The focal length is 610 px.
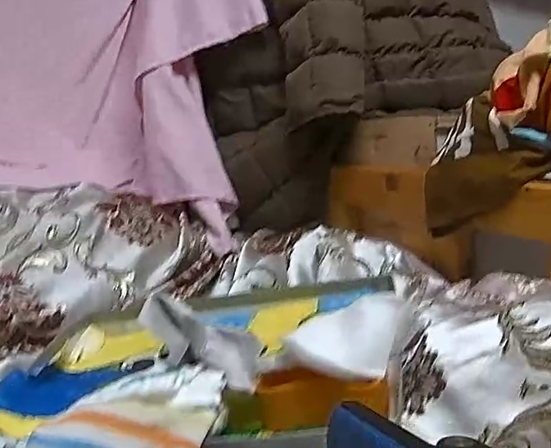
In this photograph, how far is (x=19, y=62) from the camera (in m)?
1.14

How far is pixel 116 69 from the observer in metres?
1.21

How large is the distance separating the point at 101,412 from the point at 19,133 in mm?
879

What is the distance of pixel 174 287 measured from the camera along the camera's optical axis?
2.714ft

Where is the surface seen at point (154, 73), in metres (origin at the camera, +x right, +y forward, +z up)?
(-0.196, 0.986, 0.254)

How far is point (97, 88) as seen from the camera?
1.21 metres

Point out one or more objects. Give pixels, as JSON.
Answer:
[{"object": "cartoon-print box", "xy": [291, 314]}]

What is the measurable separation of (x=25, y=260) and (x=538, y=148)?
25.35 inches

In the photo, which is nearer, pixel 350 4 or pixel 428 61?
pixel 350 4

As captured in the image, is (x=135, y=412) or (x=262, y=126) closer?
(x=135, y=412)

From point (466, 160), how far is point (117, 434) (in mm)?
458

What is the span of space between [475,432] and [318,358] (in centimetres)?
12.9

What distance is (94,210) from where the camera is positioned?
0.86 metres

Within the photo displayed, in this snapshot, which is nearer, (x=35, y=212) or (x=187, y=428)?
(x=187, y=428)

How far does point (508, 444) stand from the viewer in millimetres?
372

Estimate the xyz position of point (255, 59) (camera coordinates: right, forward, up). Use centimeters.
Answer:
(-2.6, 98.8, 27.2)

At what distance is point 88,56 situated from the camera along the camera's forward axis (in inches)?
47.32

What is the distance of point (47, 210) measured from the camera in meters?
0.85
